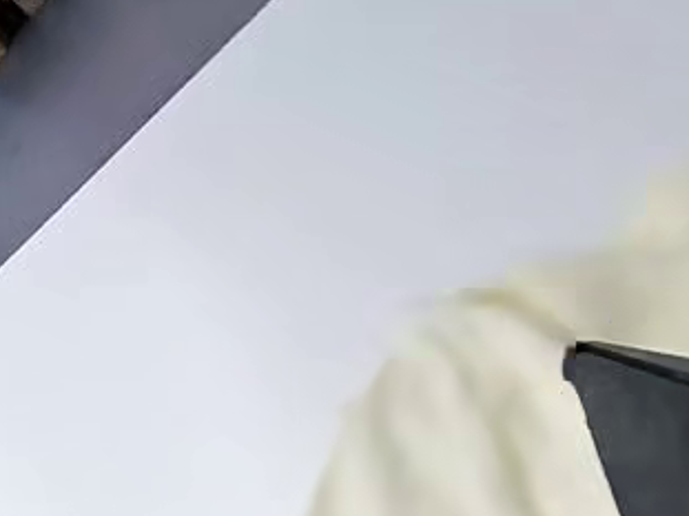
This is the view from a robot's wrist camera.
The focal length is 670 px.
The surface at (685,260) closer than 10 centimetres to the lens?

no

